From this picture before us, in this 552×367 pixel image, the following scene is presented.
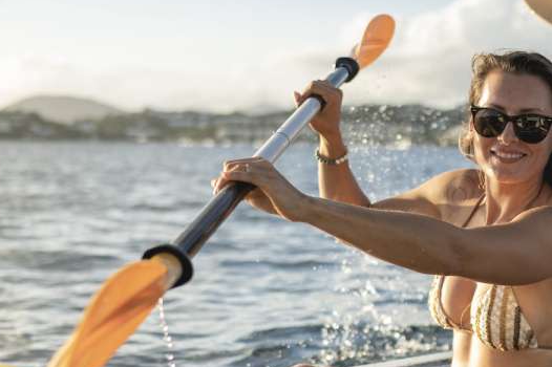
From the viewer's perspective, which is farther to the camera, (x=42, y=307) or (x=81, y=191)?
(x=81, y=191)

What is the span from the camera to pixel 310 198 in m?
3.07

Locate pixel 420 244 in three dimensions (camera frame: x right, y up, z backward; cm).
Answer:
(41, -18, -309)

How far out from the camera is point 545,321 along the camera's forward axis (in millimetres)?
3471

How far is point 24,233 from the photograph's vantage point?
16073 millimetres

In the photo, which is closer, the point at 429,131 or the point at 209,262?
the point at 429,131

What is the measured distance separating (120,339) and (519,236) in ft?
4.05

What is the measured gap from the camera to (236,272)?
1157 cm

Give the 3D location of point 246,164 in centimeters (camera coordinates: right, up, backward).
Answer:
(-9, 6, -322)

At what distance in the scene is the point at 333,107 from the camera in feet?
14.0

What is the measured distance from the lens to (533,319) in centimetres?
346

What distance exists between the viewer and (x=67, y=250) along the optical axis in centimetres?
1369

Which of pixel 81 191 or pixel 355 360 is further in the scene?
pixel 81 191

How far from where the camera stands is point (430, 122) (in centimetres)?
822

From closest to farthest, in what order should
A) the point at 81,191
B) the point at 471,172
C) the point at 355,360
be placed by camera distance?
1. the point at 471,172
2. the point at 355,360
3. the point at 81,191

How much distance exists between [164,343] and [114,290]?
4.78 metres

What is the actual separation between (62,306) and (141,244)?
5.69 meters

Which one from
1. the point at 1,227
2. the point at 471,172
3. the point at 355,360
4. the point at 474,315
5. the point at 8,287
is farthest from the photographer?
the point at 1,227

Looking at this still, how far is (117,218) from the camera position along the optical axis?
1934 cm

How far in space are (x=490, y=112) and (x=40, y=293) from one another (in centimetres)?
725

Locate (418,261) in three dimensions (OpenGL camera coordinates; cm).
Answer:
(41, -22, -309)

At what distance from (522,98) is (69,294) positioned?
712cm

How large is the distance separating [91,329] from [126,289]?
0.45ft
